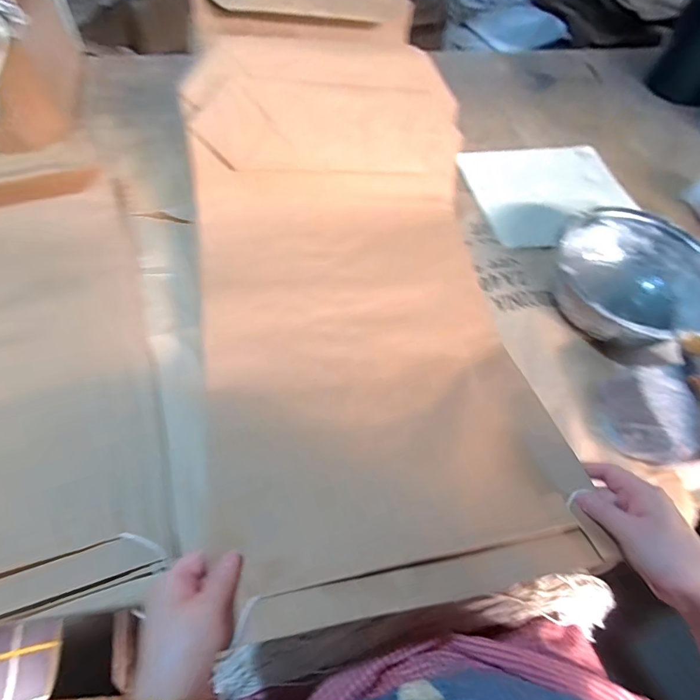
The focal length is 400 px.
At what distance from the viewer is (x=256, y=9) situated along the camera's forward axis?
68.6cm

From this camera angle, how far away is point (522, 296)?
1.926 ft

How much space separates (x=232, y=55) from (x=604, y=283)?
0.59 metres

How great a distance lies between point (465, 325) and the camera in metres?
0.52

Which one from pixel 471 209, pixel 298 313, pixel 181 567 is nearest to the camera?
pixel 181 567

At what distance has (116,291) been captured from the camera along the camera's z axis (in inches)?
20.90

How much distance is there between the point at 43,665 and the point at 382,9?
1135 mm

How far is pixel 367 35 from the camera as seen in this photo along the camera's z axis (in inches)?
28.38

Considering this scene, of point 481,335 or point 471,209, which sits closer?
point 481,335

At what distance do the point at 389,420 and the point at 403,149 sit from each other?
15.00 inches

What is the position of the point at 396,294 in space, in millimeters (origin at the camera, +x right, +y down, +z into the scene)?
(60, -70, 531)

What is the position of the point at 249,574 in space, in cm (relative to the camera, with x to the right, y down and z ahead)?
(-8.3, 18.5, 31.2)

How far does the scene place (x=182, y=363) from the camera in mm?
480

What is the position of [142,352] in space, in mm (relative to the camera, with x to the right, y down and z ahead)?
(-259, 6, 487)

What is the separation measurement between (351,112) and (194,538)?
1.807 feet

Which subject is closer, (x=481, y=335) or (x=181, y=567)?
(x=181, y=567)

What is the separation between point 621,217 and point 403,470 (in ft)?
1.71

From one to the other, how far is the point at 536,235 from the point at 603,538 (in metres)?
0.42

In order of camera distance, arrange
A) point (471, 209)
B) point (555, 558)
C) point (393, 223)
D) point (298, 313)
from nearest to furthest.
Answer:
point (555, 558)
point (298, 313)
point (393, 223)
point (471, 209)

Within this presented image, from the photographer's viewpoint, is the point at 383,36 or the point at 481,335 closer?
the point at 481,335

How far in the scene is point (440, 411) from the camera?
44.2cm

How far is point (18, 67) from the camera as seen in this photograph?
608mm

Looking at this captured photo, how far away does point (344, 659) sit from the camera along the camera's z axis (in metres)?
0.41
